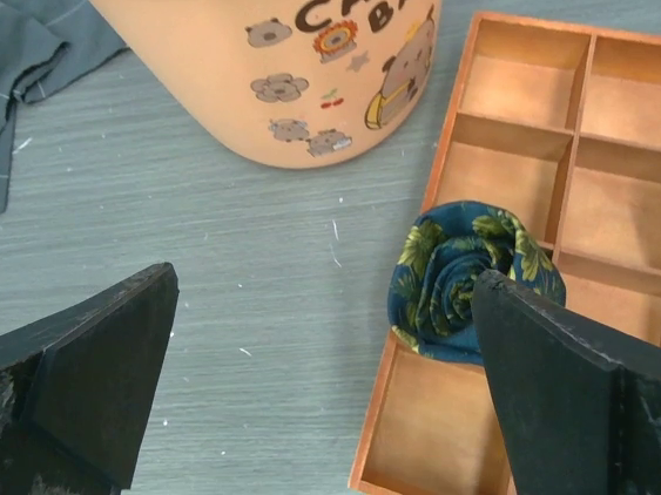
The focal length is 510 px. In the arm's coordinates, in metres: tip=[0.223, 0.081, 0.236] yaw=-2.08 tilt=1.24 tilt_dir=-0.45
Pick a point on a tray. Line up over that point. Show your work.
Tray: at (599, 116)
Spot straight below the gripper: (380, 356)
Offset right in the picture ~ 0.177 m
Offset up in the picture ~ 0.175 m
Picture right, in the arm's axes = (cos(yaw), sin(yaw)) = (cos(-2.08), sin(-2.08)) = (-0.487, -0.873)
Picture up, in the arm's axes = (-sin(yaw), cos(yaw)) = (0.873, -0.487)
Move = offset right * picture right + offset up * picture up = 0.177 * (-0.487, -0.873) + 0.175 * (0.873, -0.487) = (0.067, -0.240) m
Goal = tip + move = (0.223, 0.081) + (0.067, -0.240) = (0.290, -0.159) m
Length of the move = sqrt(0.067**2 + (-0.240)**2) = 0.249 m
Lined up before the move (within 0.02 m)? 0.249 >= 0.02, so no
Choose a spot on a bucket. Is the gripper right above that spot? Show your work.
Bucket: at (277, 22)
Spot straight below the gripper: (380, 356)
Offset right in the picture ~ -0.026 m
Offset up in the picture ~ 0.130 m
Picture right, in the arm's axes = (cos(yaw), sin(yaw)) = (cos(-2.08), sin(-2.08)) = (-0.487, -0.873)
Picture up, in the arm's axes = (-sin(yaw), cos(yaw)) = (0.873, -0.487)
Move = offset right * picture right + offset up * picture up = -0.026 * (-0.487, -0.873) + 0.130 * (0.873, -0.487) = (0.126, -0.041) m
Goal = tip + move = (0.223, 0.081) + (0.126, -0.041) = (0.349, 0.040) m
Length of the move = sqrt(0.126**2 + (-0.041)**2) = 0.133 m
Lined up (within 0.02 m)? 0.133 >= 0.02, so no
